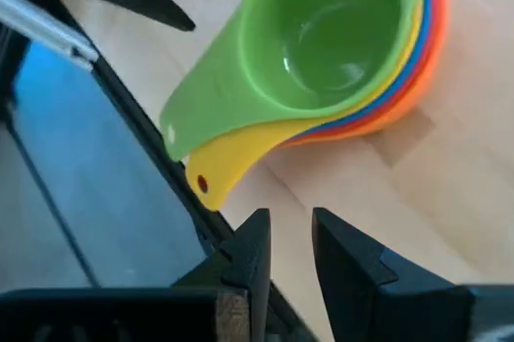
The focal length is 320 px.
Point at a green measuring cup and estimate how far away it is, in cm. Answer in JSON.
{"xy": [302, 53], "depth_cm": 14.5}
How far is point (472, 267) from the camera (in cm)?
15.0
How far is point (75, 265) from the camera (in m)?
1.45
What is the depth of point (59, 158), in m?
1.12
